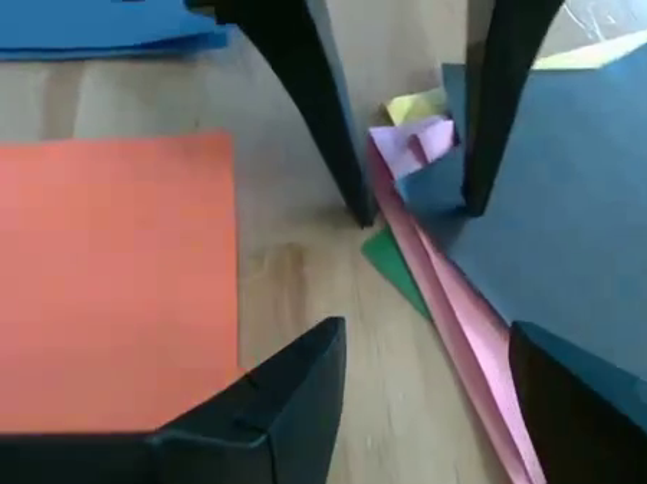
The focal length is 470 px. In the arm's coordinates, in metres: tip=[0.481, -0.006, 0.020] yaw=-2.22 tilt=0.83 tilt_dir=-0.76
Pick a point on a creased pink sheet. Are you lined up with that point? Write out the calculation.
Creased pink sheet: at (470, 328)
Spot straight below the gripper: (406, 374)
Error right in the image: about 0.021 m
Error up in the image: about 0.014 m
Image right, in the arm's axes = (cos(yaw), sin(yaw)) = (cos(-2.22), sin(-2.22)) = (-0.605, -0.797)
Image up, in the arm's axes = (-sin(yaw), cos(yaw)) = (0.797, -0.605)
Move = error right * image right + error up * image up = 0.021 * (-0.605, -0.797) + 0.014 * (0.797, -0.605) = (-0.002, -0.025) m
New position = tip + move = (0.481, -0.006) + (-0.002, -0.025) = (0.479, -0.031) m
Distance to move = sqrt((-0.002)^2 + (-0.025)^2) = 0.025 m
Lined up (within 0.02 m)? 0.025 >= 0.02, so no
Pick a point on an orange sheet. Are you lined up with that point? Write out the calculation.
Orange sheet: at (81, 227)
Spot straight below the gripper: (406, 374)
Error right in the image: about -0.104 m
Error up in the image: about 0.043 m
Image right, in the arm's axes = (cos(yaw), sin(yaw)) = (cos(-2.22), sin(-2.22)) = (-0.605, -0.797)
Image up, in the arm's axes = (-sin(yaw), cos(yaw)) = (0.797, -0.605)
Move = error right * image right + error up * image up = -0.104 * (-0.605, -0.797) + 0.043 * (0.797, -0.605) = (0.097, 0.057) m
New position = tip + move = (0.481, -0.006) + (0.097, 0.057) = (0.578, 0.051) m
Distance to move = sqrt(0.097^2 + 0.057^2) = 0.113 m
Lined up (within 0.02 m)? 0.113 >= 0.02, so no
